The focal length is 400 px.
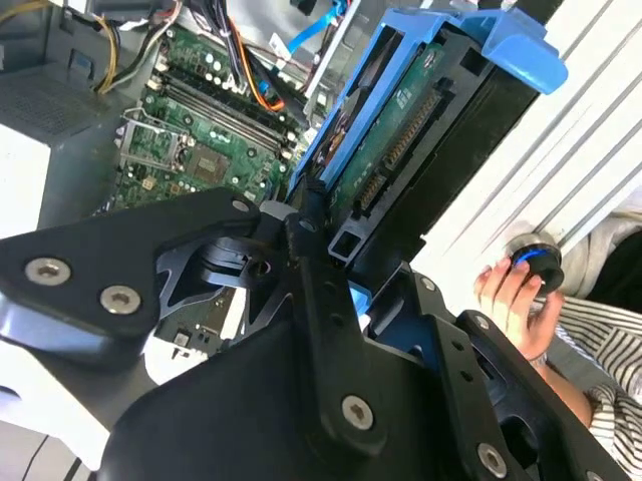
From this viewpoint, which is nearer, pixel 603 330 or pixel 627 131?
pixel 627 131

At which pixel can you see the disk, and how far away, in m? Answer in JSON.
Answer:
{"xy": [395, 135], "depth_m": 0.116}

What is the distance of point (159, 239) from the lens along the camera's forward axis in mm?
86

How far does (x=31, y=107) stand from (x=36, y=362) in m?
0.355

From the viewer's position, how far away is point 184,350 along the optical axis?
392mm

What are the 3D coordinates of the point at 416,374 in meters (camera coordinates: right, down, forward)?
(0.022, 0.031, 0.090)

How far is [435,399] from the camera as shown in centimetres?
8.3

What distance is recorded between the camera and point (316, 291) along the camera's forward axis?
0.090 m

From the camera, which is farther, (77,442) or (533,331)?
(533,331)

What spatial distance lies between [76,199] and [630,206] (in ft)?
2.875

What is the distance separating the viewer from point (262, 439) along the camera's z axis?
62 mm

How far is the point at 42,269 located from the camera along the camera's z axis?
67 millimetres

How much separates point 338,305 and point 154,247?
0.042m

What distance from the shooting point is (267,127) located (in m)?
0.411

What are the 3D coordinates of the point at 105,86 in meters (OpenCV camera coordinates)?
(-0.216, -0.153, 0.398)

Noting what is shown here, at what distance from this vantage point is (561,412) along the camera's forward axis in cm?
9.4

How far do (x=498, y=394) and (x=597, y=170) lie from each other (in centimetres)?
45.4

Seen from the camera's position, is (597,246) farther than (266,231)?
Yes
